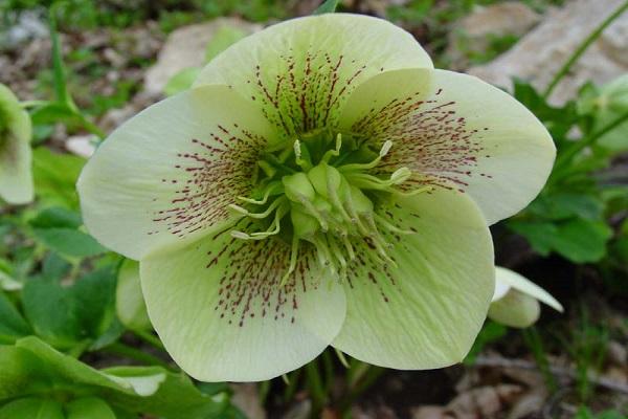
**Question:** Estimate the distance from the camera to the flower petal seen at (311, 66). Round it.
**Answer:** 0.13 metres

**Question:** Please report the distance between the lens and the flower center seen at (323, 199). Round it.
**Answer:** 0.14 metres

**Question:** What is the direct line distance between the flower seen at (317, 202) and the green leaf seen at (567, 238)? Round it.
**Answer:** 0.08 metres

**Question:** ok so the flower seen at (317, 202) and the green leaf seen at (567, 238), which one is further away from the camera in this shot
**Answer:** the green leaf

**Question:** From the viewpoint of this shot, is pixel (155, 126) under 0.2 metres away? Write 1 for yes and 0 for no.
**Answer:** 1

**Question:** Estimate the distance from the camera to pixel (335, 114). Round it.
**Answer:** 0.14 metres

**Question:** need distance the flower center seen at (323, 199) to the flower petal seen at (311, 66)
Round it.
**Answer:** 0.02 metres

